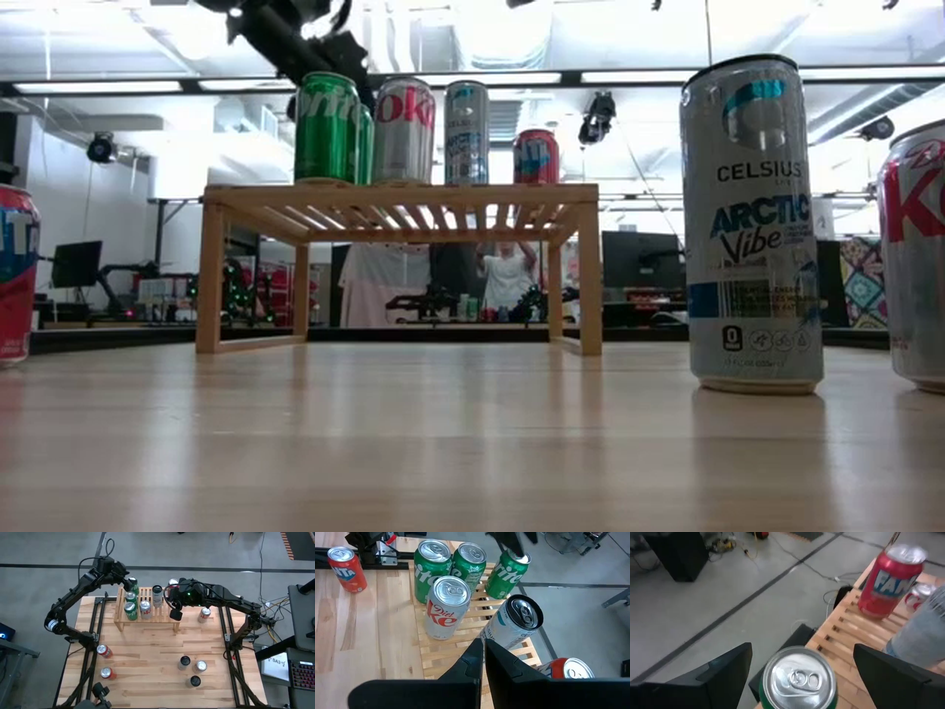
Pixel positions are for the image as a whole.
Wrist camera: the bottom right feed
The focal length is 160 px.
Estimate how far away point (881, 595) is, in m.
0.26
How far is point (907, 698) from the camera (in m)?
0.06
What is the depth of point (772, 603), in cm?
173.1
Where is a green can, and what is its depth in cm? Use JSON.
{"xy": [798, 679], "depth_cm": 11.8}
